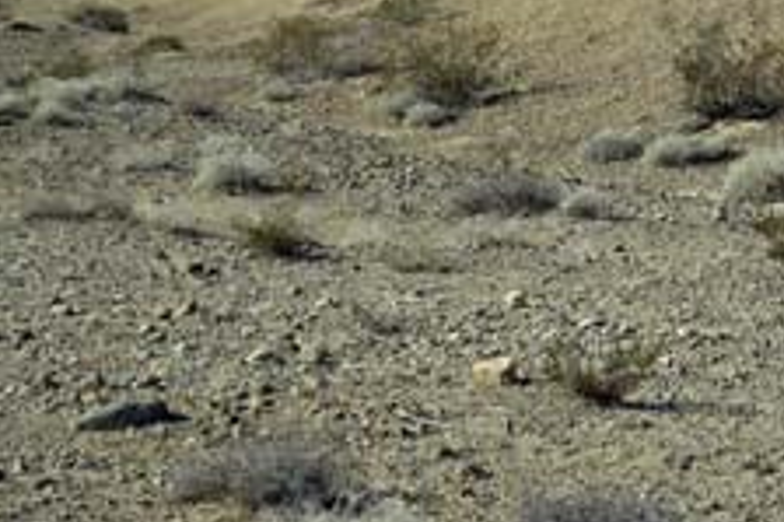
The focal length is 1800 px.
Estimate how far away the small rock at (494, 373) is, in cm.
934.4
